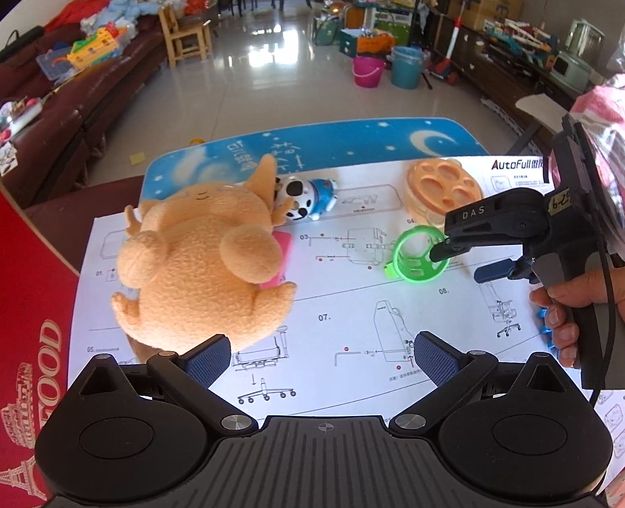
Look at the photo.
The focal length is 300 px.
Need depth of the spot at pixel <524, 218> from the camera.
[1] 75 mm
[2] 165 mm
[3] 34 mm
[2]
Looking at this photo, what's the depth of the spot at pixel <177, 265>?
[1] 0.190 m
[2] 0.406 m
[1]
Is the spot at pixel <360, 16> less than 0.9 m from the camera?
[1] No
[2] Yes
[1]
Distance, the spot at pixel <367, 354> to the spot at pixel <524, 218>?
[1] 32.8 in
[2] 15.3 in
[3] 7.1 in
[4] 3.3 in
[3]
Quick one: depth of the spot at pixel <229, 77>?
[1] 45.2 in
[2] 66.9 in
[2]
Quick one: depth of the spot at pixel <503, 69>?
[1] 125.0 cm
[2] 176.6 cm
[1]
